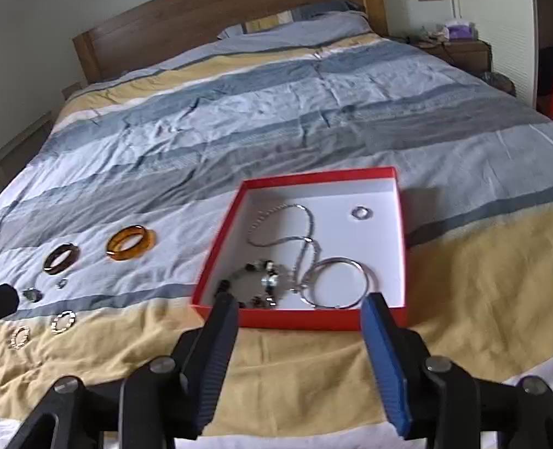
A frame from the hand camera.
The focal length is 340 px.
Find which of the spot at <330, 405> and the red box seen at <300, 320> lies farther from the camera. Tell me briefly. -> Farther: the red box seen at <300, 320>
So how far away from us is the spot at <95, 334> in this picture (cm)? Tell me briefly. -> 35.3 centimetres or so.
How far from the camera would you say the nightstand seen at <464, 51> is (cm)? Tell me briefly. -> It's about 137.7 centimetres away.
